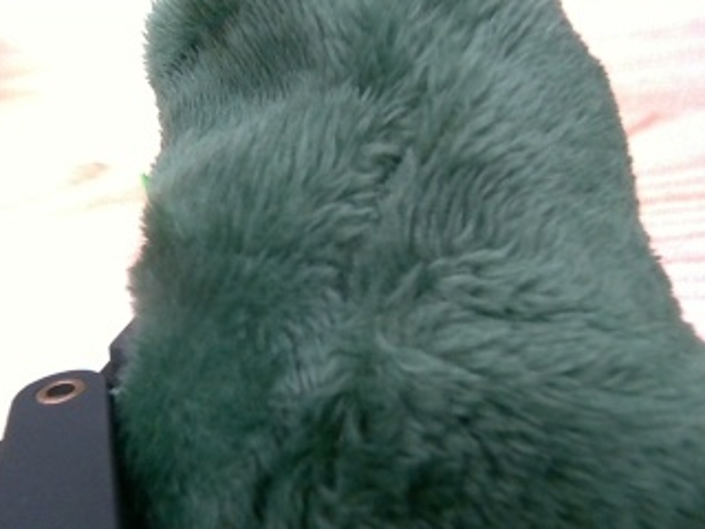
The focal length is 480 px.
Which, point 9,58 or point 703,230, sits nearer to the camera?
point 703,230

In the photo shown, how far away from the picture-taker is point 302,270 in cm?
6.1

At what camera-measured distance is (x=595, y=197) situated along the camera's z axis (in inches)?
2.53

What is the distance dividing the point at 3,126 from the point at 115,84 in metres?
0.045

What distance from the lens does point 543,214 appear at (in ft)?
0.199

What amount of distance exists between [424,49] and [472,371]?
41 millimetres

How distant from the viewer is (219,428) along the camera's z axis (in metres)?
0.060

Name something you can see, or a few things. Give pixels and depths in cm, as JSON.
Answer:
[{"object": "dark green plush toy", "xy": [397, 276], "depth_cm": 5.9}]

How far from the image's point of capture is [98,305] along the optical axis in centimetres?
14.1

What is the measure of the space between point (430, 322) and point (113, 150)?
15.2 cm

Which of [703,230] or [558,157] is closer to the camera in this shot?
[558,157]

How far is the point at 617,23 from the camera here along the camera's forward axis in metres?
0.171

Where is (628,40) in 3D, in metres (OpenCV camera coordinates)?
(0.096, -0.078, 0.167)

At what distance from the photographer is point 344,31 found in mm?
64

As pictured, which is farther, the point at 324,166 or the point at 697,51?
the point at 697,51

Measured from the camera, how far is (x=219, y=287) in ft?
0.209

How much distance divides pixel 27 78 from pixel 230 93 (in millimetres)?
167

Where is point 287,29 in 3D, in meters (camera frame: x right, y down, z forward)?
(-0.009, -0.033, 0.068)
